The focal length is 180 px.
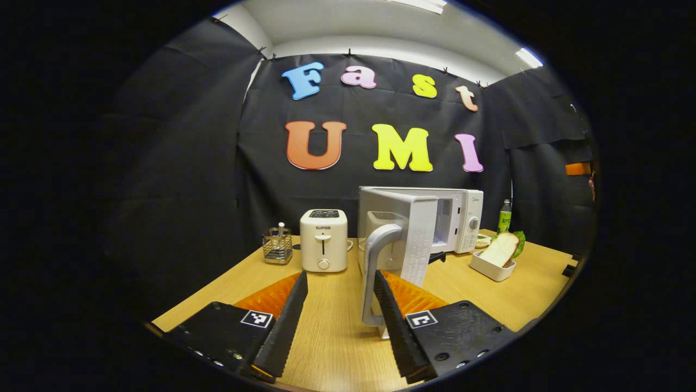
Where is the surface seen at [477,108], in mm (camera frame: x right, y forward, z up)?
(1000, 861, 778)

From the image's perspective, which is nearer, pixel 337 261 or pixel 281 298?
pixel 281 298

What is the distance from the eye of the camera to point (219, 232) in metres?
0.609

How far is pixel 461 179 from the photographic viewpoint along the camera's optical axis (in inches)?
33.66

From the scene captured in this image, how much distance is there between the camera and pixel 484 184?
0.856 metres

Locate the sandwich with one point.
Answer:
(503,247)

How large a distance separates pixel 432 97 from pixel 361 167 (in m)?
0.778

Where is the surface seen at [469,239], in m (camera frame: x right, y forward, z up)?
(0.404, 0.450, -0.150)

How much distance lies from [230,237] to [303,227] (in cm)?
53.2

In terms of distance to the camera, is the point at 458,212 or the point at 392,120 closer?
the point at 458,212

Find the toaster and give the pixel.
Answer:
[324, 239]

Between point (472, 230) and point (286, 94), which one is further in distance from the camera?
point (286, 94)

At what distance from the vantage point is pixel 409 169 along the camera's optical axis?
0.876 meters

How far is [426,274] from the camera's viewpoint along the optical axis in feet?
1.201

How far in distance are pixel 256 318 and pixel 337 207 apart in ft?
2.506

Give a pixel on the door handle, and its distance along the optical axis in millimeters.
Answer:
(368, 285), 162 millimeters

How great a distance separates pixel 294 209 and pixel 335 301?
0.582 metres

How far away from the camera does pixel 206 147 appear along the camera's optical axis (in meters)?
0.527

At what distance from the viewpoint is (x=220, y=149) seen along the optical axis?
602mm

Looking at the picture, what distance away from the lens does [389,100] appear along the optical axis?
2.787 feet
